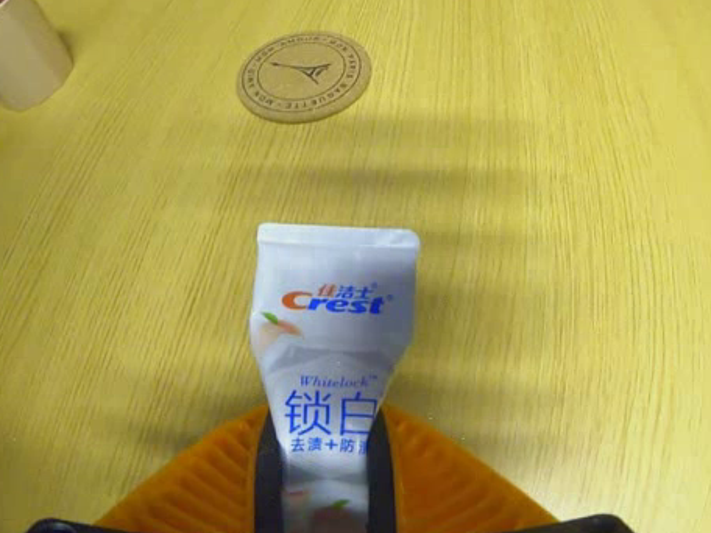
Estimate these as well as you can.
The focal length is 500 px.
Q: If the toothpaste tows the cup behind it, which way is the pair heading in the image, right or left?
Options: left | right
A: right
Q: If the toothpaste and the cup swapped places, which way would the toothpaste have to move across the image, left or right?
Options: right | left
A: left
Q: If the gripper always grabs whichever remaining object is closest to the camera, would it grab the toothpaste earlier than the cup?
Options: no | yes
A: yes
Q: Starting at the camera, which would the arm touch after the longer straight move, the toothpaste or the cup?
Options: the cup | the toothpaste
A: the cup
